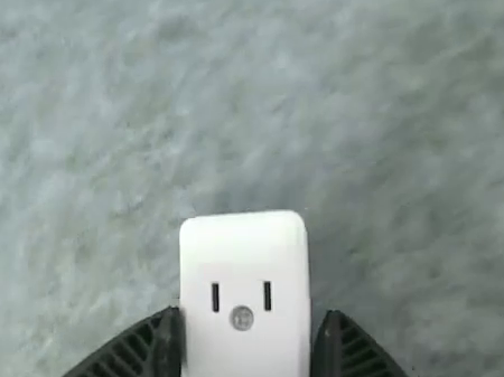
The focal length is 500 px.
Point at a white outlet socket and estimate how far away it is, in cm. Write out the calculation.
Pixel: (243, 267)
Opposite edges: (185, 337), (309, 337)
Size in pixels = 309 - 185 = 124 px
Physical size ~ 2.9 cm
Distance = focal length * physical size / size in pixels = 500 * 2.9 / 124 = 11.7 cm
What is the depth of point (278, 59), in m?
0.14
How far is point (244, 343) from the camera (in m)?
0.12
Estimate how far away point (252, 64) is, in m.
0.15
